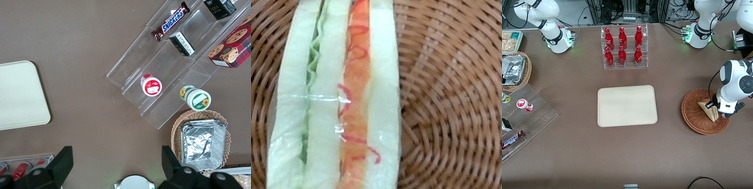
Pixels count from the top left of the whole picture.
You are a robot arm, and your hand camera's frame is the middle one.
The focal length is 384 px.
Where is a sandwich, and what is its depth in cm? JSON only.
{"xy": [335, 154], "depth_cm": 13.6}
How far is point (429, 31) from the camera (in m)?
0.213
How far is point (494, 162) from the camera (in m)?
0.225
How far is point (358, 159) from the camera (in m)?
0.136
